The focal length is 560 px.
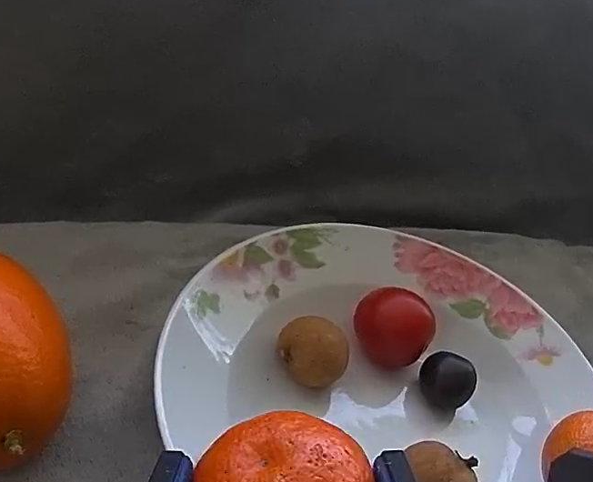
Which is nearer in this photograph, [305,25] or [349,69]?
[305,25]

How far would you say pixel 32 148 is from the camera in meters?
0.25

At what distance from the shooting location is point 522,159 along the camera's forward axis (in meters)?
0.34

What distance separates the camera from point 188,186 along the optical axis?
0.29 meters

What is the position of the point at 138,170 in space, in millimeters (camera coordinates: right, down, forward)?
(-80, -37, 276)

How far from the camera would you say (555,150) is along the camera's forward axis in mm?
339

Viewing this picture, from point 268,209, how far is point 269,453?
0.22 m

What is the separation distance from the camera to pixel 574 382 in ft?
0.69

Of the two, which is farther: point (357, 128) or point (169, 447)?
point (357, 128)

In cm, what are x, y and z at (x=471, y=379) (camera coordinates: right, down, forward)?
(6.9, 5.3, 20.8)

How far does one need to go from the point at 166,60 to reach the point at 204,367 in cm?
14.5

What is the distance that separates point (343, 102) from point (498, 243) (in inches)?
5.23

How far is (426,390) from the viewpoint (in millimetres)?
210

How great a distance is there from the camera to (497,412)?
21.2 centimetres

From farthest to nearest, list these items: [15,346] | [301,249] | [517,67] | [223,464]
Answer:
1. [517,67]
2. [301,249]
3. [15,346]
4. [223,464]

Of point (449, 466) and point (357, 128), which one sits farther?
point (357, 128)

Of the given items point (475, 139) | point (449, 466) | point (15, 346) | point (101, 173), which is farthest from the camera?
point (475, 139)

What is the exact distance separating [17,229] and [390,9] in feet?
0.68

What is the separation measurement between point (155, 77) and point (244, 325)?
4.96 inches

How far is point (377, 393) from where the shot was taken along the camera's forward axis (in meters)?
0.21

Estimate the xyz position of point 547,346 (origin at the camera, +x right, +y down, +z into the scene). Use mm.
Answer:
(110, 43, 225)

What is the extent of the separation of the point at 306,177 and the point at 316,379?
139 mm

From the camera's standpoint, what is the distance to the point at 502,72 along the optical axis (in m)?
0.29
